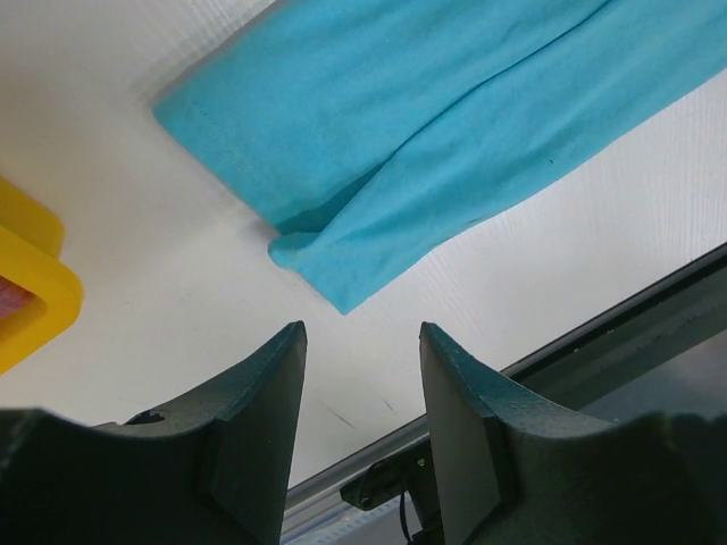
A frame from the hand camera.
Question: For this image, determine the depth of the spot at [215, 321]. Reply in plain English.
Answer: 0.291 meters or so.

Question: I'd like to know the distance between the spot at [435, 60] and the spot at [215, 321]. Reply in plain English.
Answer: Looks like 0.201 meters.

Question: Tell me how far into the scene the spot at [383, 474] sits, measured from the camera. Reply in plain English.
Answer: Depth: 0.488 meters.

Question: Estimate how far from the lens the spot at [551, 308] is. Reply in plain English.
Answer: 0.391 meters.

Question: From the spot at [383, 474], how far is the spot at [551, 308]? Reply in plain English.
Answer: approx 0.253 meters

Question: Distance of the spot at [666, 57] from the lens? Reply in plain English.
Answer: I'd estimate 0.257 meters.

Question: How far does the spot at [579, 341] lie from the point of view of this shot? Reply in plain English.
Answer: Approximately 0.443 meters.

Question: Quick one: the spot at [435, 60] nearer the lens than the spot at [539, 301]? (Y/N)
Answer: Y.

